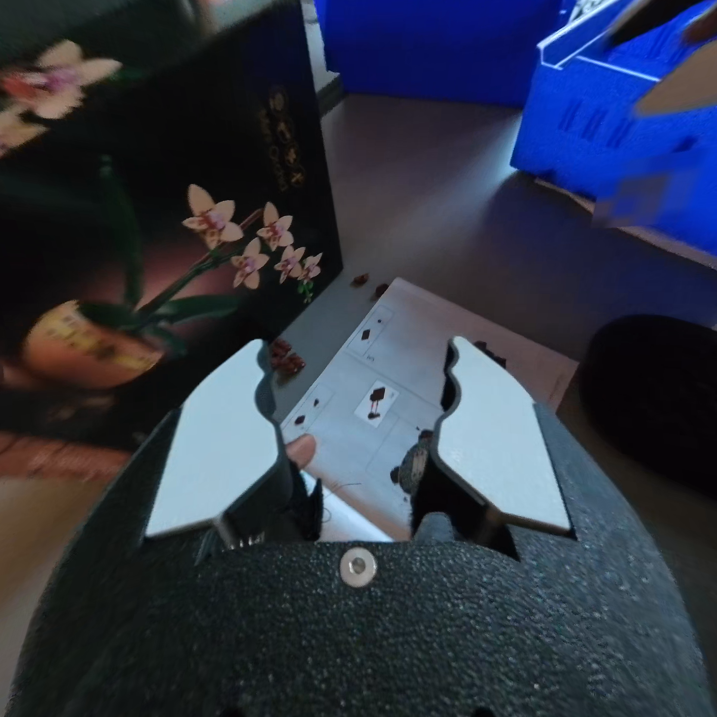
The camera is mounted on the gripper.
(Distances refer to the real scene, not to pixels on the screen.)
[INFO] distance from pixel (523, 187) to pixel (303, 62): 28.9 centimeters
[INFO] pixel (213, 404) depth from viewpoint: 9.0 centimeters
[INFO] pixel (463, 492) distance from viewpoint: 6.5 centimeters
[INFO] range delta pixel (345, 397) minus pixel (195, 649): 21.2 centimeters
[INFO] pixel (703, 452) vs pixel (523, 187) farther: pixel (523, 187)
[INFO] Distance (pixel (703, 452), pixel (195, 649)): 30.4 centimeters
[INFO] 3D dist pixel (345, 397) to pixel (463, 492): 19.1 centimeters
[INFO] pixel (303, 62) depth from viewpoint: 15.7 centimeters
